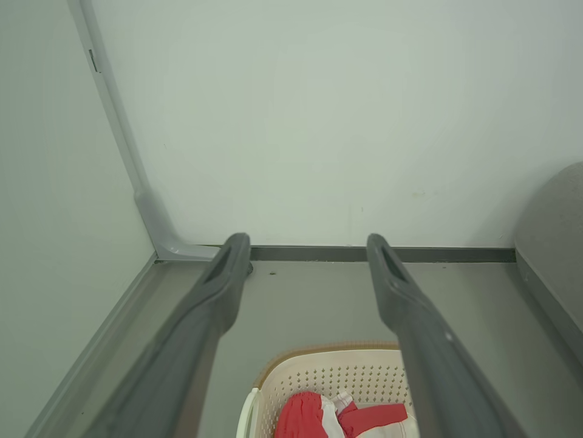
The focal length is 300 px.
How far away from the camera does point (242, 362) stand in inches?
21.80

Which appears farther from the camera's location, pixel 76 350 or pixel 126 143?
pixel 126 143

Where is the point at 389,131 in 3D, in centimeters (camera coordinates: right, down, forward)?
(19.6, -17.5, 58.3)

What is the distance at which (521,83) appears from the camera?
1.674 ft

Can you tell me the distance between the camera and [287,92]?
562mm

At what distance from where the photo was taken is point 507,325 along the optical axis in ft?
1.941

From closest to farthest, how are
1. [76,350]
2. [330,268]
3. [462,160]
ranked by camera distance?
[76,350], [462,160], [330,268]

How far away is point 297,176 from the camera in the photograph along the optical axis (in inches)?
25.72

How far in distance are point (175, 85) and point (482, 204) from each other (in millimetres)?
697

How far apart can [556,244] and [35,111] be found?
0.905 metres

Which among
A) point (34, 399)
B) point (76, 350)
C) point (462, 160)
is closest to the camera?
point (34, 399)

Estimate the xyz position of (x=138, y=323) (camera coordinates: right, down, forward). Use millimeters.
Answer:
(-331, 227, 637)

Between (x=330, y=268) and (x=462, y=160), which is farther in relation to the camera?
(x=330, y=268)

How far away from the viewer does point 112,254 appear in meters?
0.586

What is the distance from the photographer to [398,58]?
51.4cm

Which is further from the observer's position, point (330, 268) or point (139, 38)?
point (330, 268)

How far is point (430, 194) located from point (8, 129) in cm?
73.8

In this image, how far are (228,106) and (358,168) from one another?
0.955 ft

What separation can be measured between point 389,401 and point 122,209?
623 millimetres

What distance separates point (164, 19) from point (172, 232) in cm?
46.0

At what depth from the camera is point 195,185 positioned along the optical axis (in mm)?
685

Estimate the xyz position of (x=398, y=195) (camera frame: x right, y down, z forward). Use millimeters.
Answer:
(244, -53, 658)

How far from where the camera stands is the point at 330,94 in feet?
1.827
